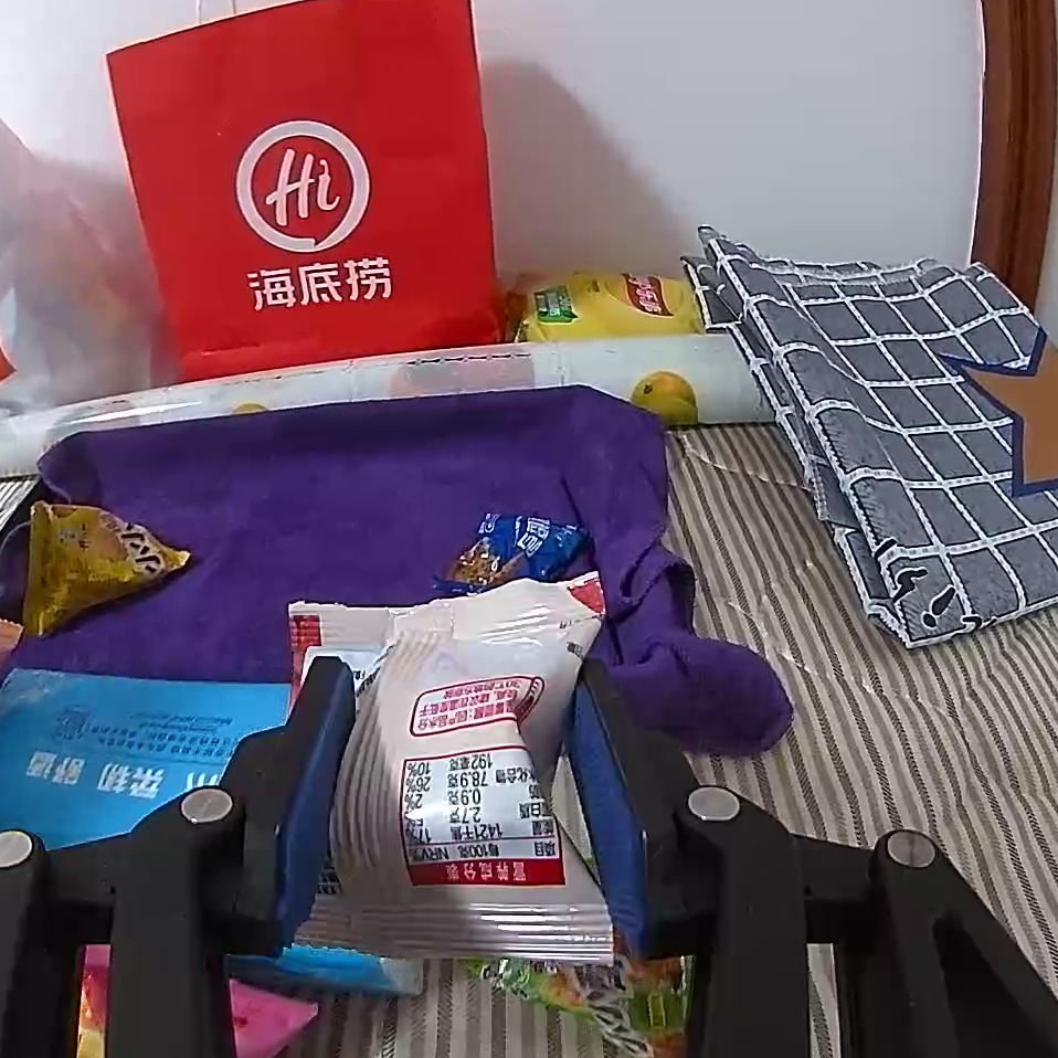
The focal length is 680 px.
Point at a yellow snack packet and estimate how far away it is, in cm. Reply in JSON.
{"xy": [84, 556], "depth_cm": 28.5}
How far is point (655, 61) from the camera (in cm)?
41.6
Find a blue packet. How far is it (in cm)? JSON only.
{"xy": [520, 546], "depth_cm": 29.1}
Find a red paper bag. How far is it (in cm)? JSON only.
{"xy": [305, 151], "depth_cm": 35.6}
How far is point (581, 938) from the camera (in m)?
0.082
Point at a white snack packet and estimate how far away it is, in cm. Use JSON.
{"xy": [453, 859], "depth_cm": 8.8}
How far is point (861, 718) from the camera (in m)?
0.223
